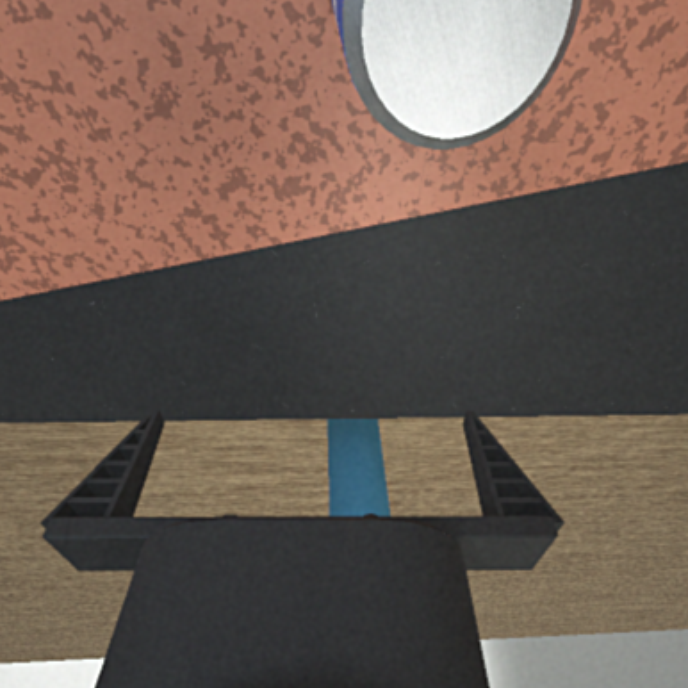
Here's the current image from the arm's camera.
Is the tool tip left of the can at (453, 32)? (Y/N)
Y
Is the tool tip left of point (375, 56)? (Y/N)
Y
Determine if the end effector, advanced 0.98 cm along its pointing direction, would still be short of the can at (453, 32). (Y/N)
Y
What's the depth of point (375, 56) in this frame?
about 9.6 cm
